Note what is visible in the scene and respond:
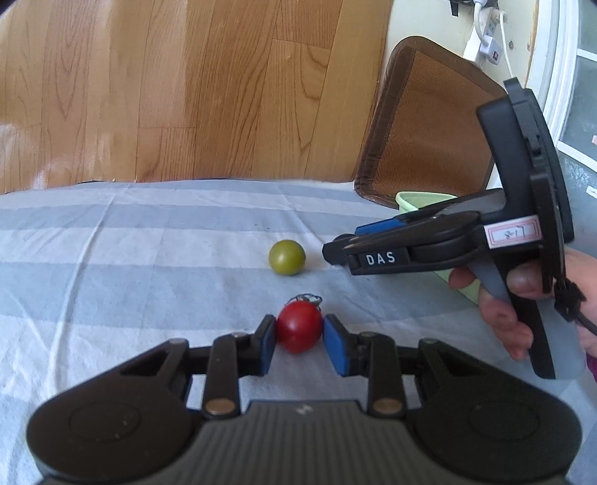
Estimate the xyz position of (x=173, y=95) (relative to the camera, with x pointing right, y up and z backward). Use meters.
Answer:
(-0.173, 0.206, -0.326)

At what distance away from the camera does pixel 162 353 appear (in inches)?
3.32

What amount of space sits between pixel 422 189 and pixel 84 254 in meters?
0.554

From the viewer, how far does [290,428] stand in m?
0.050

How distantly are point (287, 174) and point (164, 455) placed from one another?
43.4cm

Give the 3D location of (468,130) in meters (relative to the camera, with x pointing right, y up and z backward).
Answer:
(0.346, 0.235, -0.471)

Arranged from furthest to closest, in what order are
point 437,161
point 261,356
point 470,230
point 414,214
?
point 437,161, point 414,214, point 470,230, point 261,356

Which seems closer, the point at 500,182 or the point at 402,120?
the point at 402,120

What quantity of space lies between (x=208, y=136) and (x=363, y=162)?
0.257 meters

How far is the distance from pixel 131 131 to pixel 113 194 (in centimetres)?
10.3

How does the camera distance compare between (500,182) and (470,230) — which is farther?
(500,182)

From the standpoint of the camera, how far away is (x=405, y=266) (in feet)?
0.484

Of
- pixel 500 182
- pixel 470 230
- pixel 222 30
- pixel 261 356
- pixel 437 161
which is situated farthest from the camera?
pixel 500 182

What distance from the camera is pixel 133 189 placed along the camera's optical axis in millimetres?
323

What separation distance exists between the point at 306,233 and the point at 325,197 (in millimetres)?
143

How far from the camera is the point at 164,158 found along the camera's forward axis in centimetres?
36.5

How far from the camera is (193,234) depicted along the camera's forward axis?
0.804 ft

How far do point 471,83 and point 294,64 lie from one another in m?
0.342

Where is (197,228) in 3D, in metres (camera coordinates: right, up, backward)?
(-0.096, 0.014, -0.256)

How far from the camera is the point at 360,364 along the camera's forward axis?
9.7 cm

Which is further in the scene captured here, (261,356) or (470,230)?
(470,230)

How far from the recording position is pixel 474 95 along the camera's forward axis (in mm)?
422

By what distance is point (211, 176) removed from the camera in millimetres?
404
